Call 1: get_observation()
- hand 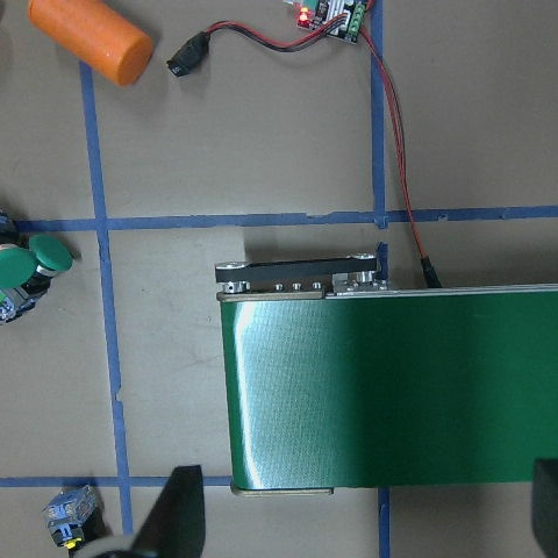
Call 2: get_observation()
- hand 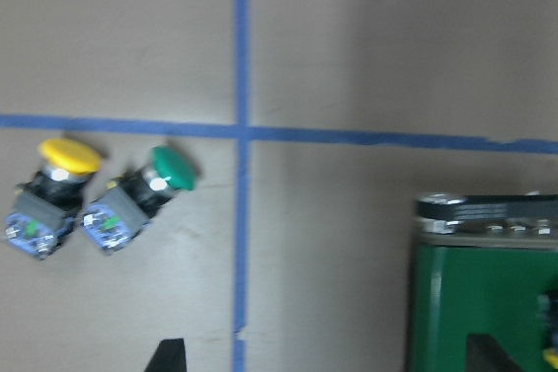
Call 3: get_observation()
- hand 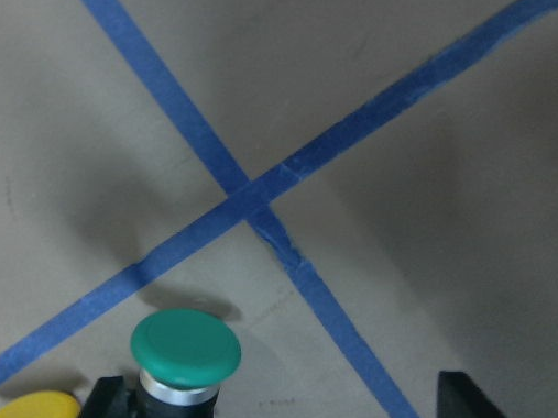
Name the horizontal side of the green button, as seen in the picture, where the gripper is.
Right
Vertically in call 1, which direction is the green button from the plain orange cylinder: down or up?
Down
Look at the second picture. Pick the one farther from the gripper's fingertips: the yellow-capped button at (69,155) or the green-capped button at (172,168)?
The yellow-capped button
